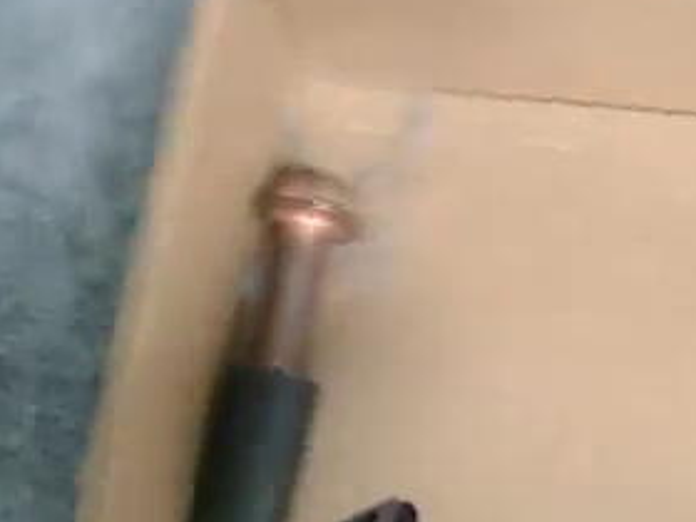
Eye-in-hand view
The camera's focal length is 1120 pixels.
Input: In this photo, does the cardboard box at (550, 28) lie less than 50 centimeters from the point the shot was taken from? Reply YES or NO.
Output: YES
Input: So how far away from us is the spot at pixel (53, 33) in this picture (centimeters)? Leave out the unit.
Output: 27.2
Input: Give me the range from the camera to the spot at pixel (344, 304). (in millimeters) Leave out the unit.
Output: 239
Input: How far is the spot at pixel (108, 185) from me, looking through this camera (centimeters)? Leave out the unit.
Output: 25.8
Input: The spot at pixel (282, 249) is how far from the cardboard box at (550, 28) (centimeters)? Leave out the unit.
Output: 7.0
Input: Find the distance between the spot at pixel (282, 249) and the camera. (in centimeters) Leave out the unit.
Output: 23.0
